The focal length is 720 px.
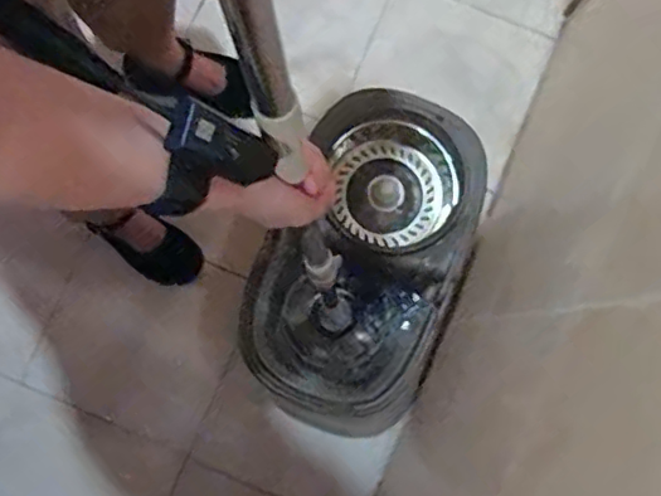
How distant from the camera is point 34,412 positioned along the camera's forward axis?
117.0 cm

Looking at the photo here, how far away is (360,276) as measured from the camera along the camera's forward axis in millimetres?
1111

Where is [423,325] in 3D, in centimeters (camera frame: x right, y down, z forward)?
(14.3, 11.9, 110.0)

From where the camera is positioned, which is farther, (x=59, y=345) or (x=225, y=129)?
(x=59, y=345)

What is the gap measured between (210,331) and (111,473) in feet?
0.903

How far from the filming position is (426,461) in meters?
1.146

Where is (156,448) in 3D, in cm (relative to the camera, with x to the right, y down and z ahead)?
(-28.5, 32.9, 117.3)

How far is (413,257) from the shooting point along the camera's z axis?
1.039 m

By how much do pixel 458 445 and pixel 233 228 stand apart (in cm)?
50.0

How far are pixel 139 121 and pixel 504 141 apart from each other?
3.124 ft

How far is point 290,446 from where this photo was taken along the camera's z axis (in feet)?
3.886

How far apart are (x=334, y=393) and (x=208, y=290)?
0.899 ft

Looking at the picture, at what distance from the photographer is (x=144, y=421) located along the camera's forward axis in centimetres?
118.0

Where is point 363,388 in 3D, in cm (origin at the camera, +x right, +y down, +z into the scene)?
(5.1, 21.7, 110.7)

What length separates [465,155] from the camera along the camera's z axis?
100.8 cm

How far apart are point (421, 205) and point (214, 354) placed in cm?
42.5

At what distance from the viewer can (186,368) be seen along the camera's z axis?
3.933 ft

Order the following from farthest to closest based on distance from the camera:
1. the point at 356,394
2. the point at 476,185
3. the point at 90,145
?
the point at 356,394
the point at 476,185
the point at 90,145

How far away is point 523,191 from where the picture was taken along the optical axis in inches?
48.53

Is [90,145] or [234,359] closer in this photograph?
[90,145]

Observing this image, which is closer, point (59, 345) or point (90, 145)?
point (90, 145)

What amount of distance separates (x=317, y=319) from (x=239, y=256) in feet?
0.567

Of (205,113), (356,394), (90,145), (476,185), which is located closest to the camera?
(90,145)
